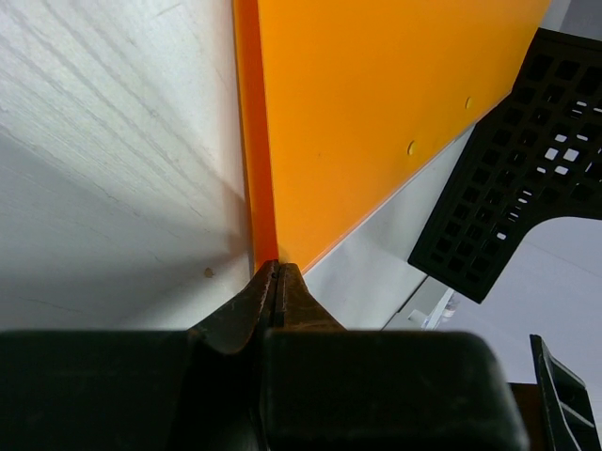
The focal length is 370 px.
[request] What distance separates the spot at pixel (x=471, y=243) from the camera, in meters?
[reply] 0.384 meters
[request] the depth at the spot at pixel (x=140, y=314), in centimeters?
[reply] 12.2 centimeters
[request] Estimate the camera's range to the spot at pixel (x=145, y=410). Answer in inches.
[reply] 1.2 inches
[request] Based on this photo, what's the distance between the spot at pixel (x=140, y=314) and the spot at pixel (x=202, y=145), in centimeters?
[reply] 6.0 centimeters
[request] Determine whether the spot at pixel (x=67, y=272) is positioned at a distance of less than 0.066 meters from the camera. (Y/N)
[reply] N
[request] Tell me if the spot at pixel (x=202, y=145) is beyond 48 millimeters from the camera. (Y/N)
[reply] Y
